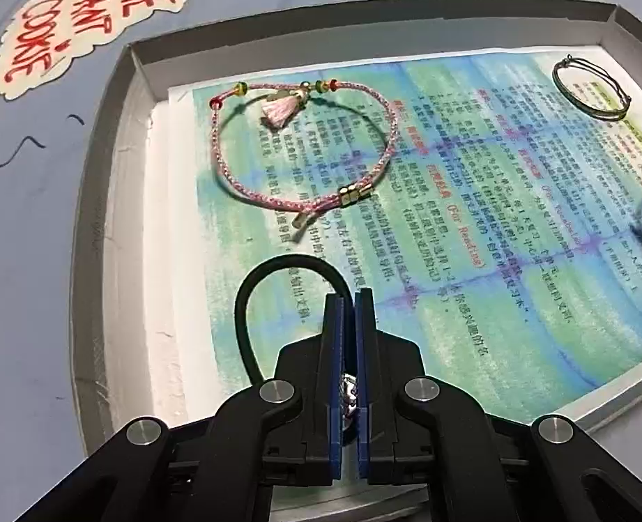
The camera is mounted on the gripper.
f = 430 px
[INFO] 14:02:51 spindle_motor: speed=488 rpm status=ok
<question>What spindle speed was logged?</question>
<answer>488 rpm</answer>
<question>Tell me the distance from the viewpoint to the surface at (168,284). Report lengths in cm. Digits only.</question>
<answer>14.1</answer>
<question>Looking at this photo, what's the depth of the grey shallow box at (100,187), in cm? Digits only.</question>
<answer>13.2</answer>
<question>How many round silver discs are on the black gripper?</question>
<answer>There are four round silver discs.</answer>
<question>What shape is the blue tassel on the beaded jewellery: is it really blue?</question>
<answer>Pink</answer>
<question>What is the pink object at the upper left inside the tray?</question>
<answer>Bracelet</answer>
<question>How far from the surface at (487,86) is the surface at (523,143), in cm? Digits only.</question>
<answer>4.1</answer>
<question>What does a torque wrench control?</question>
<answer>How tightly a bolt is turned</answer>
<question>Let me know the depth of the surface at (486,12). Report lengths in cm. Digits only.</question>
<answer>18.9</answer>
